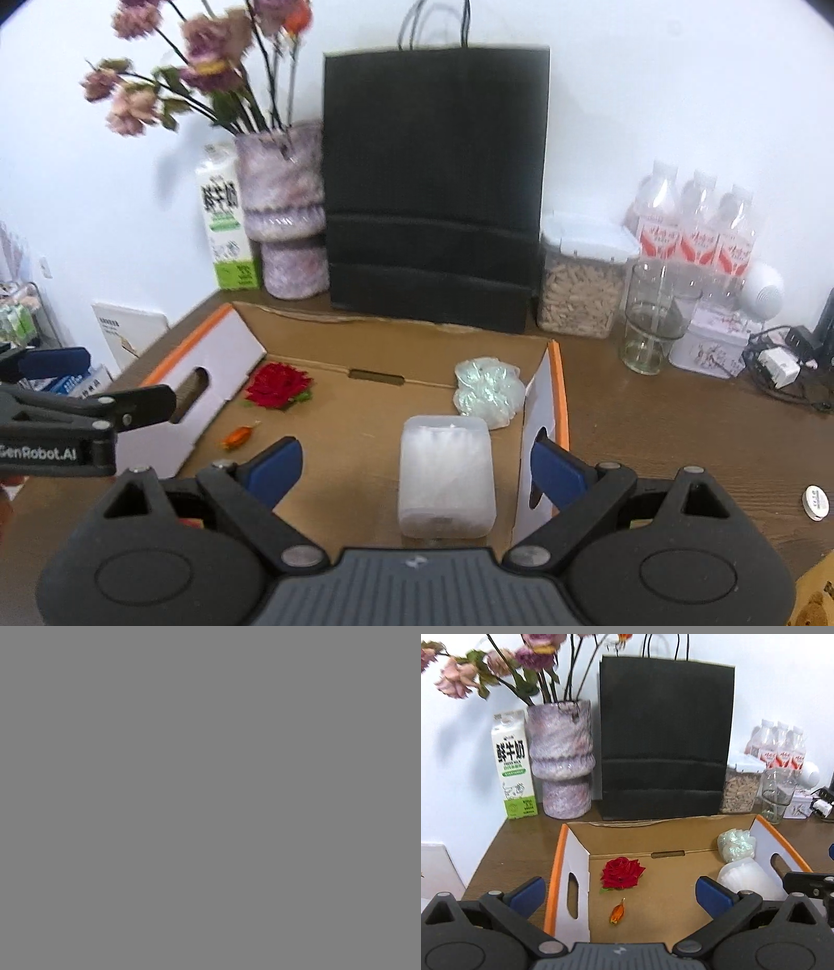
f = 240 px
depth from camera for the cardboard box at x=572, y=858 0.311 meters.
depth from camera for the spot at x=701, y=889 0.131 meters.
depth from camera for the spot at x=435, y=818 0.585 meters.
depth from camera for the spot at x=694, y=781 0.473 meters.
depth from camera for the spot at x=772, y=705 0.508 meters.
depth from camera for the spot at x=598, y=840 0.364 meters.
